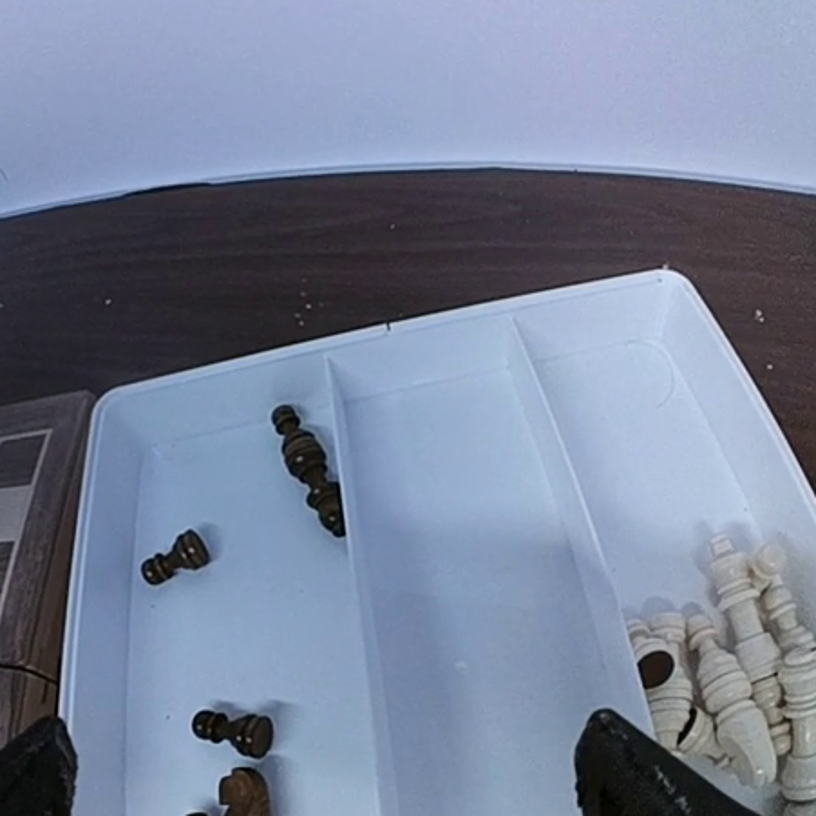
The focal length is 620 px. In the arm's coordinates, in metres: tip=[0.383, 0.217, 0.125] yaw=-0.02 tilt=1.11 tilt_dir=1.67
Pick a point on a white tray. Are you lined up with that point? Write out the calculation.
White tray: at (455, 599)
Spot straight below the gripper: (408, 799)
Offset right in the picture ≈ 0.022 m
Offset up in the picture ≈ 0.070 m
Picture right, in the arm's axes = (cos(yaw), sin(yaw)) = (cos(-0.02), sin(-0.02)) = (1.000, -0.020)
Picture up, in the arm's axes = (-sin(yaw), cos(yaw)) = (0.020, 1.000)
Move = offset right × picture right + offset up × picture up = 0.022 × (1.000, -0.020) + 0.070 × (0.020, 1.000) = (0.023, 0.070) m
Target = tip + move = (0.383, 0.217) + (0.023, 0.070) = (0.406, 0.287) m
Distance to move = √(0.023² + 0.070²) = 0.074 m
Lined up (within 0.02 m)? 0.074 ≥ 0.02, so no
